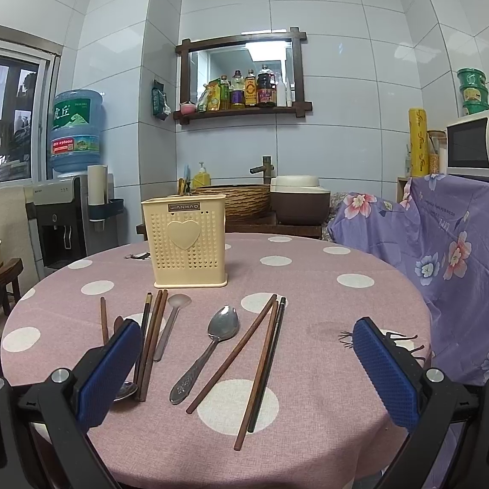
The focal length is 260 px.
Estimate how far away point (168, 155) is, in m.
1.366
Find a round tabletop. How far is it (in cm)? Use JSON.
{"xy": [331, 311], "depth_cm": 35.4}
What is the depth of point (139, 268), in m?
0.552
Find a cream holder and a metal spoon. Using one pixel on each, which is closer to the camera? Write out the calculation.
Cream holder: pixel (186, 243), depth ~ 43.3 cm
Metal spoon: pixel (210, 352), depth ~ 27.5 cm
Depths: 27.5 < 43.3
Closer: metal spoon
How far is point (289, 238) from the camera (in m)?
0.786
